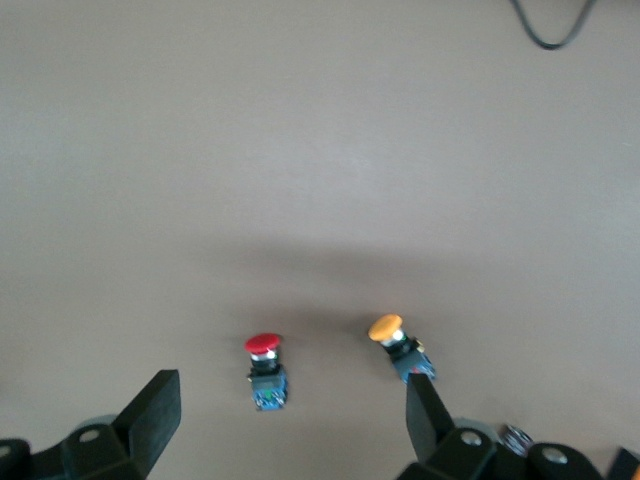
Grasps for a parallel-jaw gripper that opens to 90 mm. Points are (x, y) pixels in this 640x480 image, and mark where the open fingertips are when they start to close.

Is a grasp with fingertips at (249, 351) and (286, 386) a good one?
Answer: No

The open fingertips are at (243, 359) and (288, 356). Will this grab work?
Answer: Yes

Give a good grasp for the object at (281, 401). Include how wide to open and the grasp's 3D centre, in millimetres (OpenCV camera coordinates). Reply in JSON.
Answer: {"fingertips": [[242, 371], [293, 366]], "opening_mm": 59, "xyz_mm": [-62, 145, 440]}

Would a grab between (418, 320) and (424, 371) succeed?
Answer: Yes

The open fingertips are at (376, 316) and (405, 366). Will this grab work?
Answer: Yes

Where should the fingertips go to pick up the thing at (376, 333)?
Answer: [[377, 357], [418, 325]]

